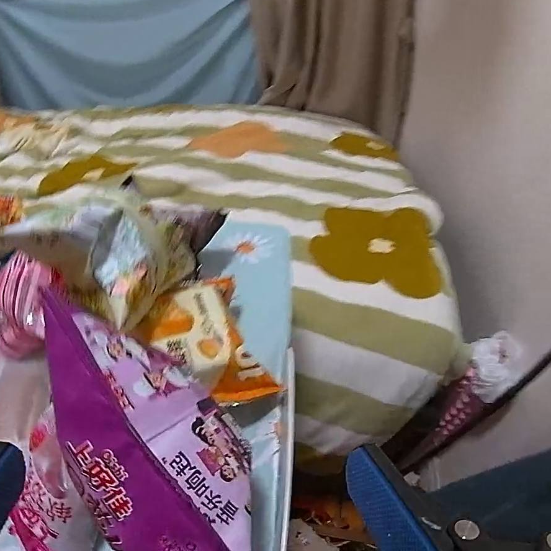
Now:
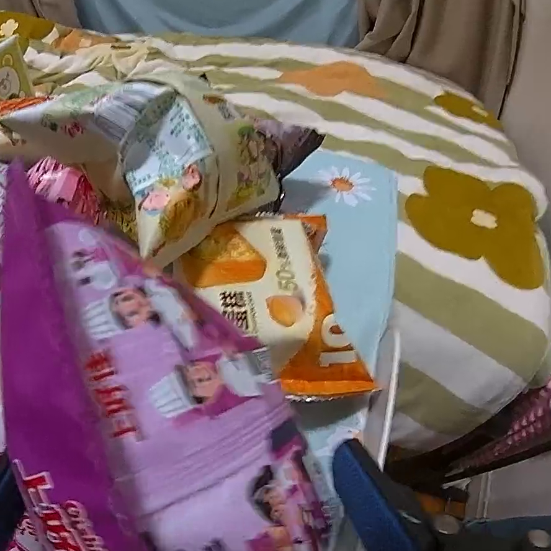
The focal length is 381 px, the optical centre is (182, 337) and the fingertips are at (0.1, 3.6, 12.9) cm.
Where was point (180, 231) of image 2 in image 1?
[137, 306]
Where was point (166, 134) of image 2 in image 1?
[118, 241]
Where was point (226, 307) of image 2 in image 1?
[171, 351]
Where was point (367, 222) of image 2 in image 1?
[266, 275]
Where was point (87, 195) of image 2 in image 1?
[58, 282]
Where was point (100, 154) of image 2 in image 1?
[73, 257]
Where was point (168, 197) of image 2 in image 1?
[128, 285]
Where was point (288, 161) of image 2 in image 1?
[201, 238]
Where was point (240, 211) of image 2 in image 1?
[171, 283]
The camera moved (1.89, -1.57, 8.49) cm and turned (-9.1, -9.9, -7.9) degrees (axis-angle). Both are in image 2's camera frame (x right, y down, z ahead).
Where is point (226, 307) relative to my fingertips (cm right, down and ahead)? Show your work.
Match in image 1: (171, 351)
Lens distortion: small
Without the rotation = (171, 351) rotated by (9.1, 9.9, 7.9) degrees = (240, 293)
Shift in x = 240 - 226 = 14 px
Pixels from centre = 240 - 182 = 58 px
Depth = (focal length * move right - pixels from centre * move ahead) / shift = (381 * 1.89 - 58 * 8.49) / 14 = (720.09 - 492.42) / 14 = 227.67 / 14 = 16.3 cm
Right of the camera = (x - centre x) * depth / focal length = (226 - 182) * 16.3 / 381 = 1.9 cm
Down from the camera = (y - centre y) * depth / focal length = (307 - 337) * 16.3 / 381 = -1.3 cm
From the fingertips = (right, down, depth) - fingertips = (1.9, -1.3, 16.3) - (0.1, 3.6, 12.9) = (1.8, -4.9, 3.4) cm
If I closed now, would that point be between the fingertips? no
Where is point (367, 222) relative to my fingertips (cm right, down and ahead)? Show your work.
Match in image 1: (266, 275)
Lens distortion: too large to triangulate
Estimated depth ≈ 25.6 cm
Right of the camera ≈ 14.0 cm
Down from the camera ≈ -8.8 cm
From the fingertips = (right, down, depth) - fingertips = (14.0, -8.8, 25.6) - (0.1, 3.6, 12.9) = (13.9, -12.4, 12.7) cm
If I closed now, would that point be between the fingertips? no
